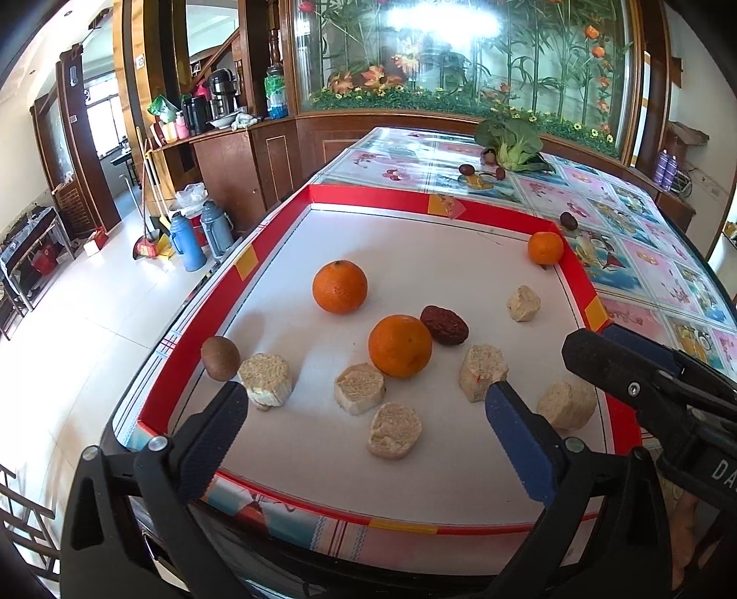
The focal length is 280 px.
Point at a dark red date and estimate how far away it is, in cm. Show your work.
Pixel: (443, 324)
Endpoints: (425, 306), (462, 343)
Size in pixels = sqrt((462 - 425)^2 + (343 - 306)^2) = 52 px
True size: about 3.1 cm
Distance = focal length * true size / size in pixels = 280 * 3.1 / 52 = 16.7 cm
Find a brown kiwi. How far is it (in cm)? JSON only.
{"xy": [220, 358], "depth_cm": 13.8}
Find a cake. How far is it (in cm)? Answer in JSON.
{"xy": [266, 379], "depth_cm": 13.2}
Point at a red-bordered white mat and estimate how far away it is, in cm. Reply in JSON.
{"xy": [415, 198], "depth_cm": 25.9}
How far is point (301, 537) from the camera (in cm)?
9.4
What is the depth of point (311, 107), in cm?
117.4
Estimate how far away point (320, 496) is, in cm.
10.6
